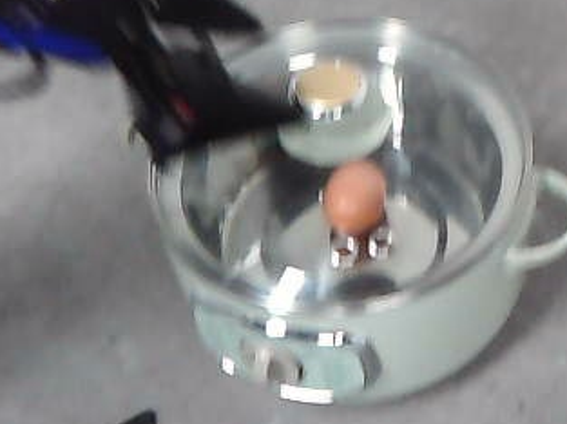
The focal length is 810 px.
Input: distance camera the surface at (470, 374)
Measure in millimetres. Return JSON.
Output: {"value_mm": 555}
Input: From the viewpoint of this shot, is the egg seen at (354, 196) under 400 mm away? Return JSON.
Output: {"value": false}
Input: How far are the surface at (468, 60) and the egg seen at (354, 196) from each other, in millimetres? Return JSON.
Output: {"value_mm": 119}
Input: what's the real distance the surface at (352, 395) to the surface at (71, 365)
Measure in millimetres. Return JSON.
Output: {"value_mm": 219}
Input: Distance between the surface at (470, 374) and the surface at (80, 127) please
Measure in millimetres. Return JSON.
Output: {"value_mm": 416}
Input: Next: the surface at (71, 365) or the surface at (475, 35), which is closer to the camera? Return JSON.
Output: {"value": "surface at (71, 365)"}
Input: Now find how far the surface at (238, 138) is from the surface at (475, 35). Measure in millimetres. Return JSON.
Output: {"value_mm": 375}
